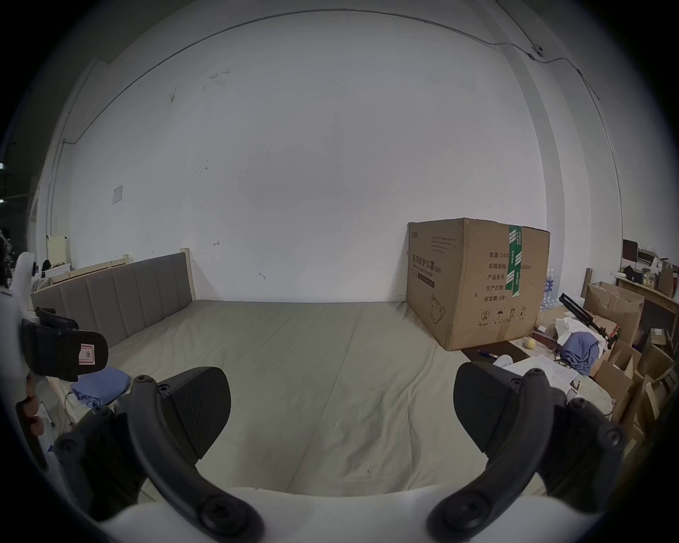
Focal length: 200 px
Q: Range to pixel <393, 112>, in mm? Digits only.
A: 1011
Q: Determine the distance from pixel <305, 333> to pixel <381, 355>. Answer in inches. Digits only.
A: 13.4
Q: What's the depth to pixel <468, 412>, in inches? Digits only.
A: 2.4
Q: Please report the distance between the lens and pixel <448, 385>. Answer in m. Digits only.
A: 0.481
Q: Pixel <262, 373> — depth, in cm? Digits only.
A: 56.0
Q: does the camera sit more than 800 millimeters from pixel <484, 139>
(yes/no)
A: yes
